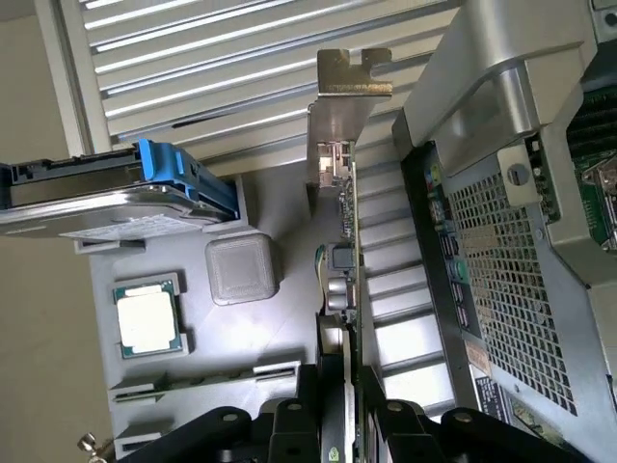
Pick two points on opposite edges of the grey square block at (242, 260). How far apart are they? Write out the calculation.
True size ≈ 2.8 cm
Edges: (239, 236), (248, 301)
Size in pixels = √((248 − 239)² + (301 − 236)²) = 66 px
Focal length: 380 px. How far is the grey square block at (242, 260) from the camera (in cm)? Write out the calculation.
Depth = focal length × true size / size in pixels = 380 × 2.8 / 66 = 16.1 cm
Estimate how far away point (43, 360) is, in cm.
120.6
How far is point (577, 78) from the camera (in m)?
0.142
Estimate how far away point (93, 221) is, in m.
0.182
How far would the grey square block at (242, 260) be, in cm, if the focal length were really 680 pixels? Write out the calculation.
Depth = focal length × true size / size in pixels = 680 × 2.8 / 66 = 28.8 cm
